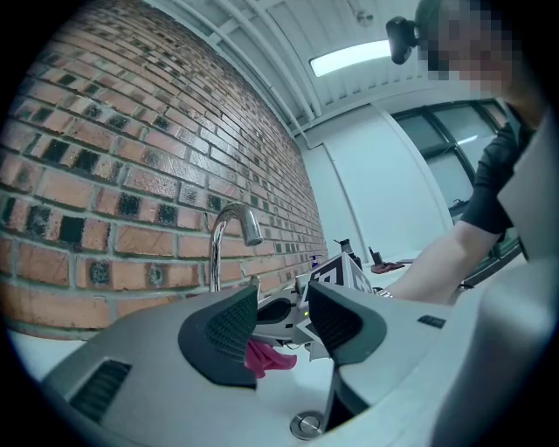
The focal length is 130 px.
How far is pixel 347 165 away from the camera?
1470mm

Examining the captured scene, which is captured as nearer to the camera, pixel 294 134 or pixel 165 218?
pixel 165 218

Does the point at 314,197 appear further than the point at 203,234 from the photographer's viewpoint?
Yes

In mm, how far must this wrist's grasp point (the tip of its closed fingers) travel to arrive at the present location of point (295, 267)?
583

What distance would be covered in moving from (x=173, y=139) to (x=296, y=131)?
6.700 feet

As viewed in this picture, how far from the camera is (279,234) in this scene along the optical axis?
0.608 m

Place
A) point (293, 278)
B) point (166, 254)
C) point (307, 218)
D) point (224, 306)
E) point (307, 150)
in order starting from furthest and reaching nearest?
1. point (307, 150)
2. point (307, 218)
3. point (293, 278)
4. point (166, 254)
5. point (224, 306)

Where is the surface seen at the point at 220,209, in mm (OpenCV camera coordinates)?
(-174, -34, 358)

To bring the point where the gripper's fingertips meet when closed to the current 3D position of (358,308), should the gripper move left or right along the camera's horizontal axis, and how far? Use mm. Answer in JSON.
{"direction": "right", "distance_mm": 30}

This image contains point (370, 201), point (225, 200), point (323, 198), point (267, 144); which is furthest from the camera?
point (323, 198)

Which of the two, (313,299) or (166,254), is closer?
(313,299)

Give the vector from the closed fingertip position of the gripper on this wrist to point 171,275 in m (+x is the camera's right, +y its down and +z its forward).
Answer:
(-0.221, 0.053, 0.092)

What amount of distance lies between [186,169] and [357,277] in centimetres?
41.3

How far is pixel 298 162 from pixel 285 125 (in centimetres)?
62.4

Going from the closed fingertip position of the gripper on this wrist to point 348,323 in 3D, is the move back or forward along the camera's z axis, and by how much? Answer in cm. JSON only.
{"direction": "back", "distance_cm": 5.7}

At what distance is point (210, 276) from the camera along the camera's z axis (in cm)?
21.1

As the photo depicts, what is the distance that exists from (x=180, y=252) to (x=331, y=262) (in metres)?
0.284

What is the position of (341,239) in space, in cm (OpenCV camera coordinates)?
(66.7, 20.8, 138.4)

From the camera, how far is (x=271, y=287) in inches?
17.74

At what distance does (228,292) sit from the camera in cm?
7.9

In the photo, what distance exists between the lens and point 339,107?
57.80 inches

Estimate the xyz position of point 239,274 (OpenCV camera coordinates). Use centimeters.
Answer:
(-11.8, 15.3, 35.2)

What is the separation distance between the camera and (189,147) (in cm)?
30.0

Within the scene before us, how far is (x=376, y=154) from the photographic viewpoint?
1.297m

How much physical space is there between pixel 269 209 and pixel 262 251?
0.206 metres

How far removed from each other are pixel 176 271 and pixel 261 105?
4.476ft

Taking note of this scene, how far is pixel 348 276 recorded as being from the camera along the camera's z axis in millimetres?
113
